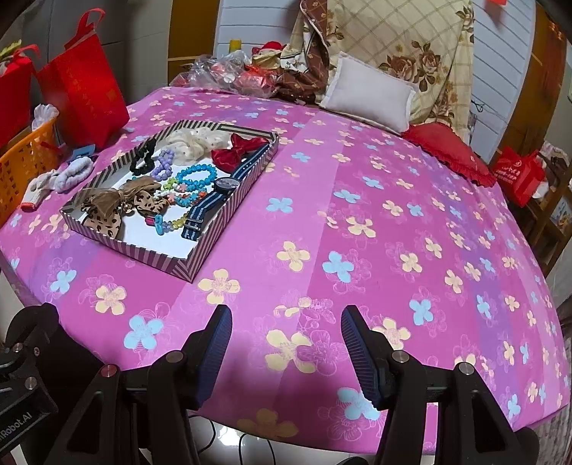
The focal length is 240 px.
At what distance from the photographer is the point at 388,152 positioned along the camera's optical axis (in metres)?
0.573

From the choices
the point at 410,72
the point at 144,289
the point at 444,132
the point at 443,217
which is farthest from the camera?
the point at 410,72

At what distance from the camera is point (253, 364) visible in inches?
6.76

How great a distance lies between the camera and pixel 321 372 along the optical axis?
17.4 centimetres

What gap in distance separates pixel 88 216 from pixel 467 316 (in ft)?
1.614

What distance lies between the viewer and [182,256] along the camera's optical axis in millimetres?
233

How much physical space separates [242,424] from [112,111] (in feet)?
1.898

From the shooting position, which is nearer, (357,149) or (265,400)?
(265,400)

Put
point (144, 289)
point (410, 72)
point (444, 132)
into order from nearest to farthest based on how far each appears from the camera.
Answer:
point (144, 289) < point (444, 132) < point (410, 72)

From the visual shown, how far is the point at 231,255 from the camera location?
9.82 inches

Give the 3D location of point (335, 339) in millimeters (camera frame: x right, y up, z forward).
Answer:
(47, -98, 199)

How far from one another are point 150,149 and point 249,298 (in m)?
0.312

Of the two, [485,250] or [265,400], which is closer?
[265,400]

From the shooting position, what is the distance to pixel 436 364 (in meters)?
0.185

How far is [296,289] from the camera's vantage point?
0.232 metres

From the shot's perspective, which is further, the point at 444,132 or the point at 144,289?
the point at 444,132

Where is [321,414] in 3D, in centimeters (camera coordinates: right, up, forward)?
(2.9, -14.5, 14.6)

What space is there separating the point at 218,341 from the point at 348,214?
0.285 meters

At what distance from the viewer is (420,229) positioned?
34.9 centimetres

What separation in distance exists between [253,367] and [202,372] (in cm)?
12.2

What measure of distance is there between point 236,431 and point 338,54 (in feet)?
4.352

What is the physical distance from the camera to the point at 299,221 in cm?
30.7

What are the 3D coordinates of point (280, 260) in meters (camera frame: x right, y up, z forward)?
(-0.006, -0.030, 0.256)
